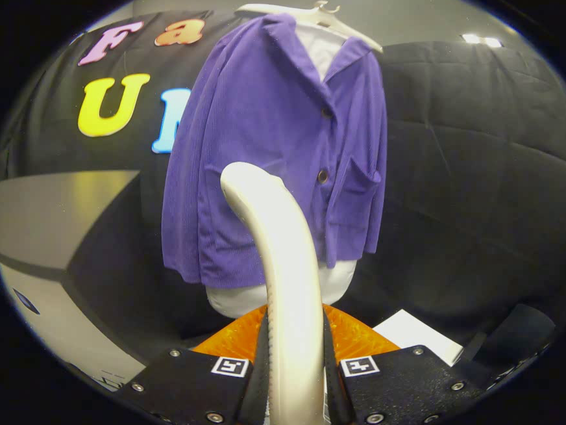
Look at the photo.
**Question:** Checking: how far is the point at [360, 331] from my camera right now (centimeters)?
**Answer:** 9.3

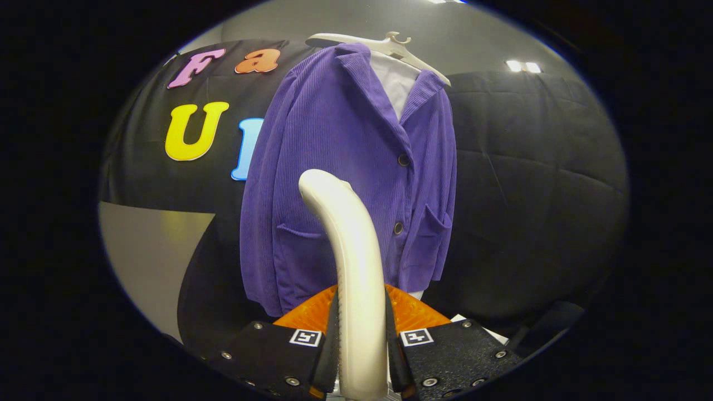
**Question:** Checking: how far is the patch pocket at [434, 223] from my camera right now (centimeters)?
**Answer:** 30.8

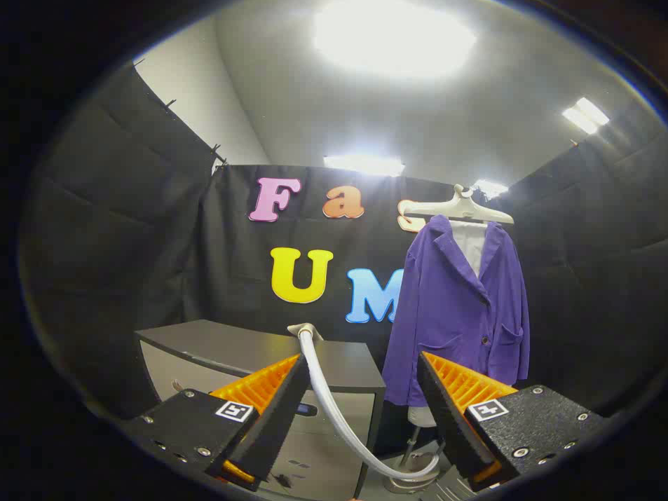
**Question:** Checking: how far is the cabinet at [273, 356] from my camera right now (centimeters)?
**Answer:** 41.0

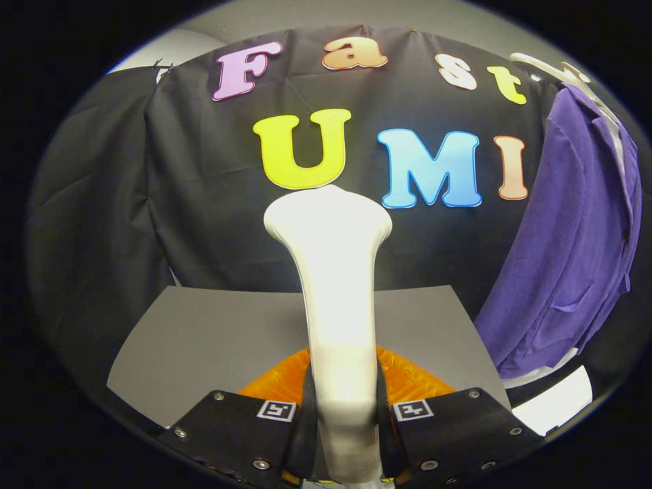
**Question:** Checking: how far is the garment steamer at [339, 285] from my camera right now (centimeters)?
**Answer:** 11.6

